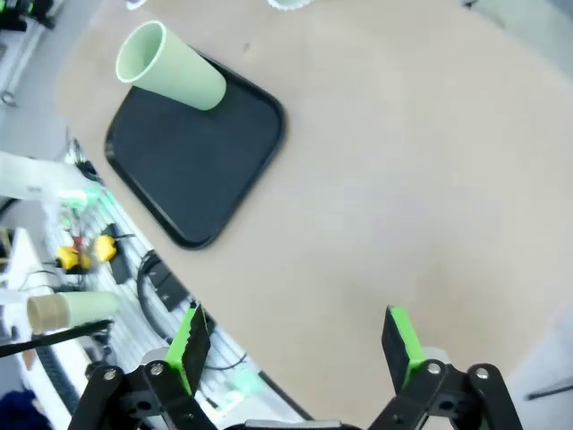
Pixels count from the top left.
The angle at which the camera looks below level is 68 deg.
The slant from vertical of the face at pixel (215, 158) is 89 deg.
